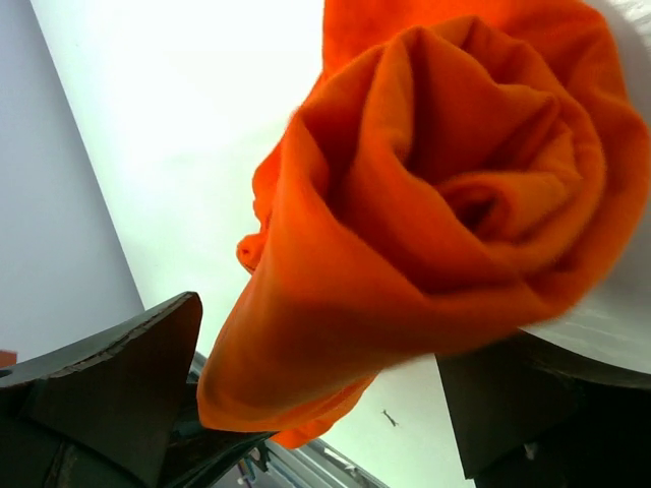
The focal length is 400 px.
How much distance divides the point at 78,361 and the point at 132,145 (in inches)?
17.17

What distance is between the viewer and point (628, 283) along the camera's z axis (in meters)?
0.13

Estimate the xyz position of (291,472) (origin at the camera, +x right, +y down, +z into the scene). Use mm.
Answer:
(-40, 246, 436)

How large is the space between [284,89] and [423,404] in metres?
0.20

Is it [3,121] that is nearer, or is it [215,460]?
[215,460]

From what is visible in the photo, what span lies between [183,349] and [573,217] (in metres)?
0.12

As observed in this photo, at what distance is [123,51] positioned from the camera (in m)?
0.38

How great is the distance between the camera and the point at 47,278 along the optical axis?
63.6cm

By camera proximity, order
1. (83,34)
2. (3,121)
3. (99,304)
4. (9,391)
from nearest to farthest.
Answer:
(9,391), (83,34), (3,121), (99,304)

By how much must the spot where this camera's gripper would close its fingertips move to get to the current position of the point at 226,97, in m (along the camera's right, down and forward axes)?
(-0.064, -0.122, 0.126)

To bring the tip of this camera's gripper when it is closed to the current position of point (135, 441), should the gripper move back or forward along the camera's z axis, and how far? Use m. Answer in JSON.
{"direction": "back", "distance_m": 0.050}

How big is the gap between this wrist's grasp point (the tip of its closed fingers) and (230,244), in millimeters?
222

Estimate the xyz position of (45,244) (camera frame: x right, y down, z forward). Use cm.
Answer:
(-44.7, -0.4, 62.9)

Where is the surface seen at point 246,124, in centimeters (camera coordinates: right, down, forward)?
(-5.4, -8.2, 26.8)

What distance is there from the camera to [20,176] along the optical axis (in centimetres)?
60.1

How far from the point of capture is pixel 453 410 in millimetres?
124

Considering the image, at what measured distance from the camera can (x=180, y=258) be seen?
0.47 m

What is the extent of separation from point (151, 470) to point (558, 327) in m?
0.15

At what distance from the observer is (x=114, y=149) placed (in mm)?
516

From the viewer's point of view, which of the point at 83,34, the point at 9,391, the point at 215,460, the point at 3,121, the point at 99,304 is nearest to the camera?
the point at 9,391

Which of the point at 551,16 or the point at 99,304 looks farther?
the point at 99,304

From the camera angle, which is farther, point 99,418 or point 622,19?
point 622,19

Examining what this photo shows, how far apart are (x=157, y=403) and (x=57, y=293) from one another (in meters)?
0.66

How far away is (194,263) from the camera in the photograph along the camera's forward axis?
440mm

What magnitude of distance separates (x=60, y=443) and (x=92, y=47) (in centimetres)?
50.1

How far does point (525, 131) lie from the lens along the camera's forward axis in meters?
0.09

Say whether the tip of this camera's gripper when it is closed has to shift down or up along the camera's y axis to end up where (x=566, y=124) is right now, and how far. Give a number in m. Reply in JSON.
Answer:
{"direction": "up", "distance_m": 0.047}
